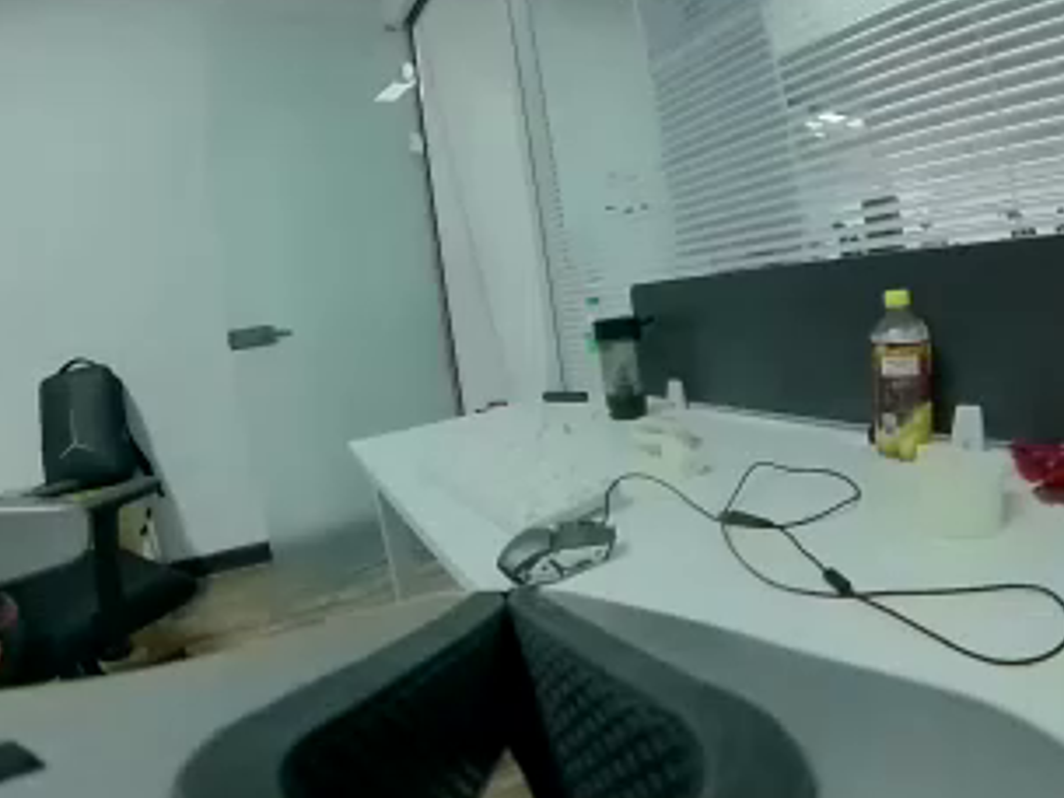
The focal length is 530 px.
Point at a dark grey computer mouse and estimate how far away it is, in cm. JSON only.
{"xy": [544, 554], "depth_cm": 44.7}
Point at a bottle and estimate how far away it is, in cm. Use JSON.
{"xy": [901, 337], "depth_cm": 53.7}
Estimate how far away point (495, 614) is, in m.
0.096
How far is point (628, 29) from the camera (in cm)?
107.7
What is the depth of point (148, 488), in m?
1.111
